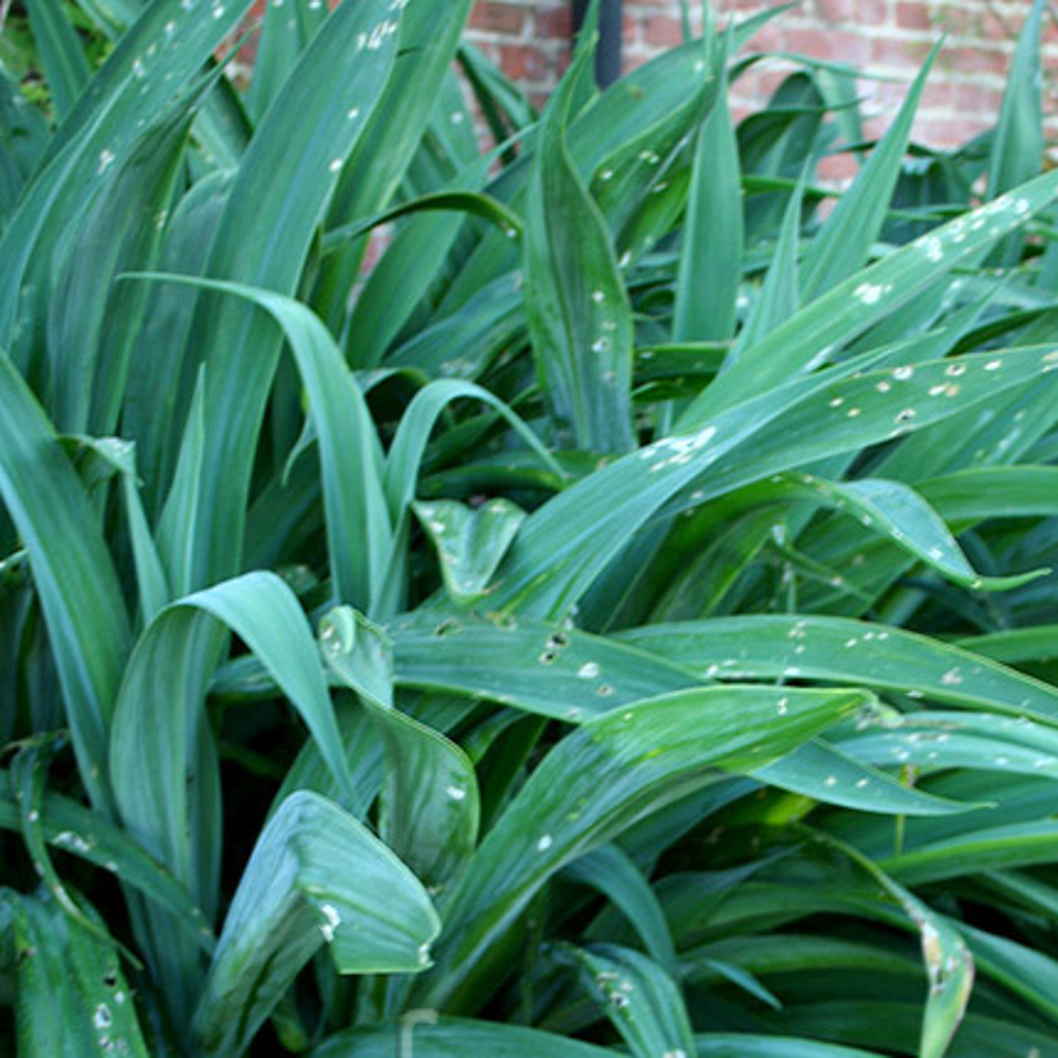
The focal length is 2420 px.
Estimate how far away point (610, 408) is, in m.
2.29
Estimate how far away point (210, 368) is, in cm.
208.9
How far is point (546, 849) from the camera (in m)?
1.77
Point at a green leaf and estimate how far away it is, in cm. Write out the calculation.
Pixel: (612, 800)
Opposite edges: (420, 992), (849, 691)
Size in the image = sqrt((849 - 420)^2 + (992 - 691)^2) = 524 px
True size ≈ 37.5 cm
Distance from the camera = focal length * true size / size in the image = 2420 * 37.5 / 524 = 173.2 cm
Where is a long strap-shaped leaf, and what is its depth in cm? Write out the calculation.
Pixel: (186, 738)
Opposite edges: (181, 1024), (245, 575)
Size in the image = sqrt((245 - 181)^2 + (1024 - 575)^2) = 454 px
True size ≈ 34.5 cm
Distance from the camera = focal length * true size / size in the image = 2420 * 34.5 / 454 = 183.9 cm
